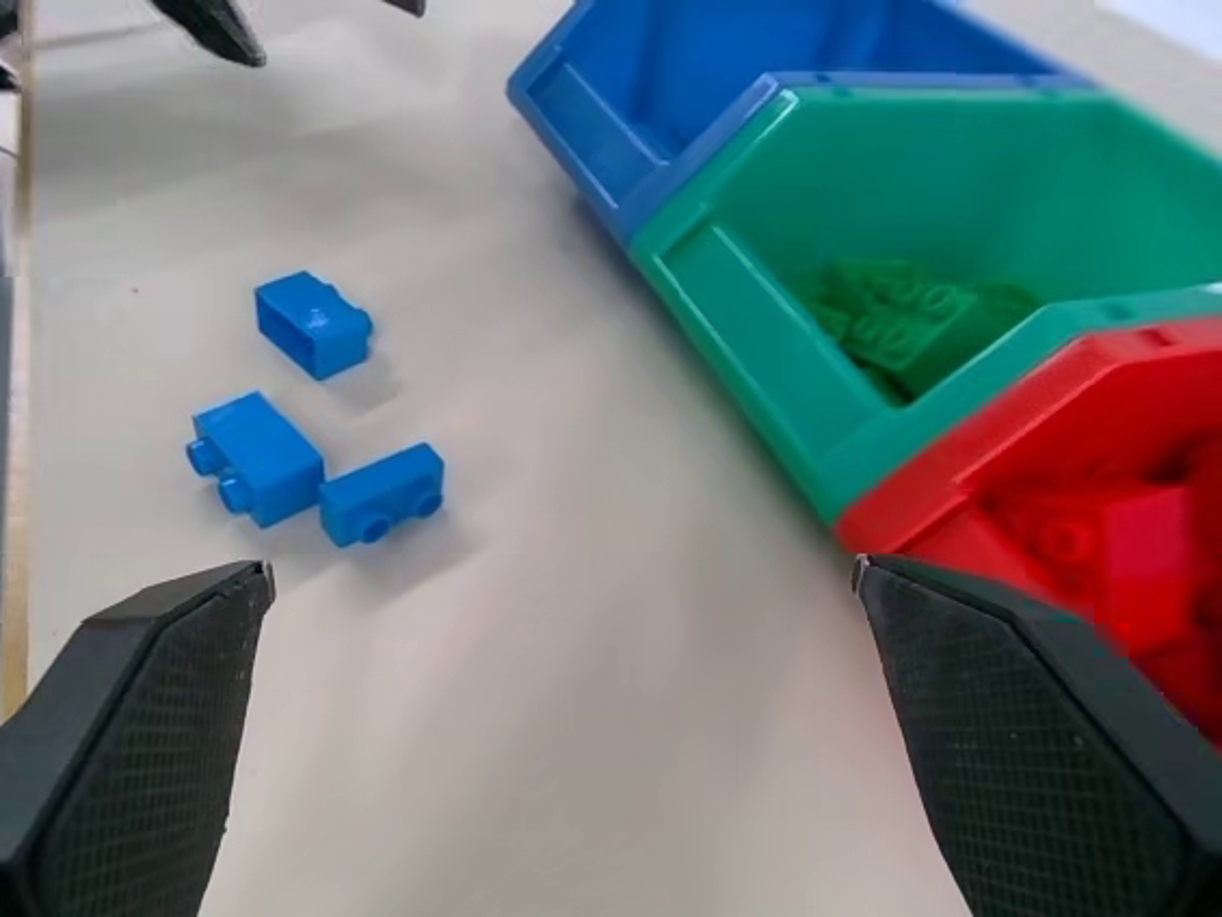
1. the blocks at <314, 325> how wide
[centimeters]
2.6 cm
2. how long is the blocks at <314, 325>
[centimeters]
3.6 cm
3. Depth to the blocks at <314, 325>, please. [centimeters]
25.0 cm
